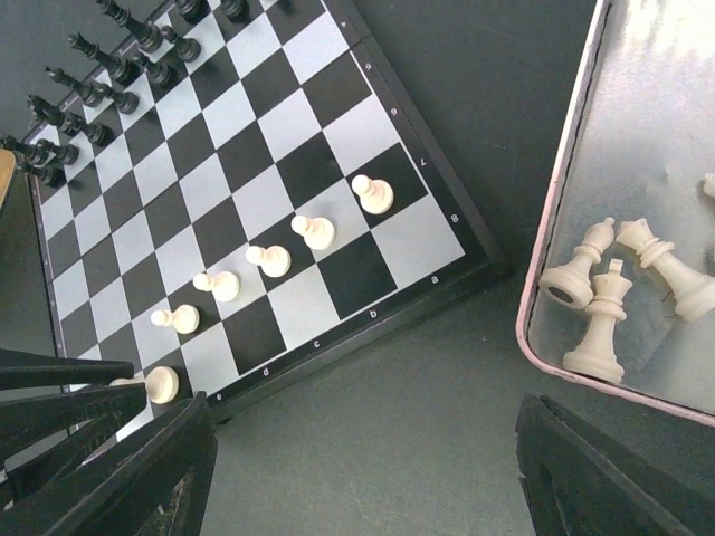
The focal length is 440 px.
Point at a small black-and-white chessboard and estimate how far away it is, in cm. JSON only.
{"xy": [292, 105], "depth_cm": 23.8}
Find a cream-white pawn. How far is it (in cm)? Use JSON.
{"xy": [375, 194], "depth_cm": 19.6}
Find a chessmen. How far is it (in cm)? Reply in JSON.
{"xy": [594, 357], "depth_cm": 15.6}
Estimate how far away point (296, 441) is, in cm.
21.9
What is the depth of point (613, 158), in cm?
17.8
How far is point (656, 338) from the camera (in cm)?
16.1
